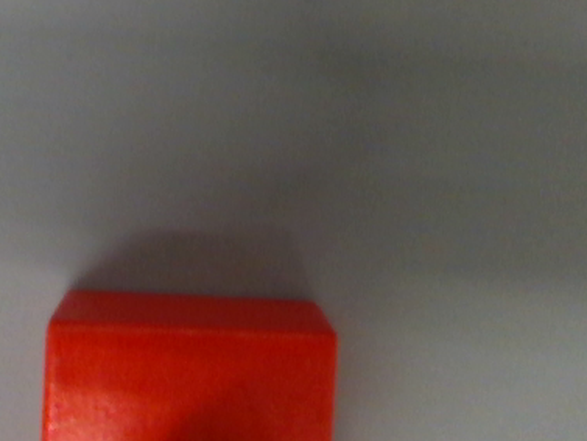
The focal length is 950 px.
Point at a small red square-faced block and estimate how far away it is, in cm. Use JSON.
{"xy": [200, 377], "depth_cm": 14.3}
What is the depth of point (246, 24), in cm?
15.7
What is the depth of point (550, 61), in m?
0.158
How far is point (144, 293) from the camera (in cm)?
16.1
